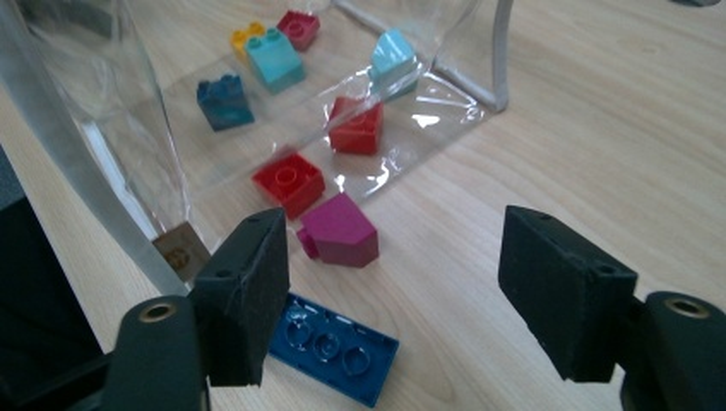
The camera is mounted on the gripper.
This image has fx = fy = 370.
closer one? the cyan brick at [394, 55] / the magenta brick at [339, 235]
the magenta brick
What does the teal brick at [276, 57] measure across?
approx. 3.5 cm
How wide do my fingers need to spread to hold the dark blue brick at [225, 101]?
approx. 3.1 cm
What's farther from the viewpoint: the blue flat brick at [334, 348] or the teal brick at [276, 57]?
the teal brick
